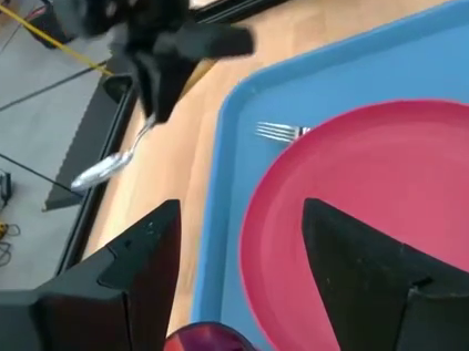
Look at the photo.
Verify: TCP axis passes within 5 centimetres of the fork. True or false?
False
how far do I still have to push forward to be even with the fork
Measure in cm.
30.9
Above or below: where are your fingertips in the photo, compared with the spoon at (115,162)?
Below
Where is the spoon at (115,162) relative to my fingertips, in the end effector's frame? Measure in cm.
left 10.6, down 6.8 and forward 22.3
